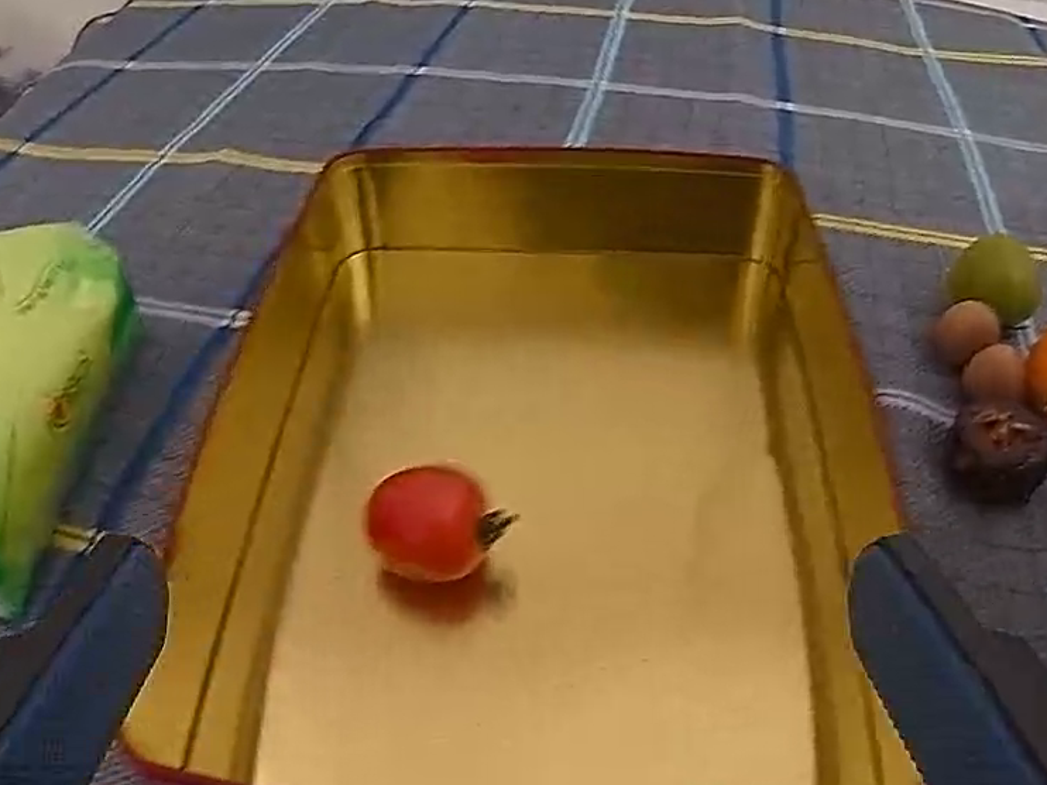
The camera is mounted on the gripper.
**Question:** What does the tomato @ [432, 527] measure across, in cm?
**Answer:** 3.5 cm

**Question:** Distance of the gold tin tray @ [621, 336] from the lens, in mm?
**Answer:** 311 mm

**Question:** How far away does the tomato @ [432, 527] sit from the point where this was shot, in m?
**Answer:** 0.224 m

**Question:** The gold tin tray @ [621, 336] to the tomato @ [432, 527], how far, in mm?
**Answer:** 116 mm

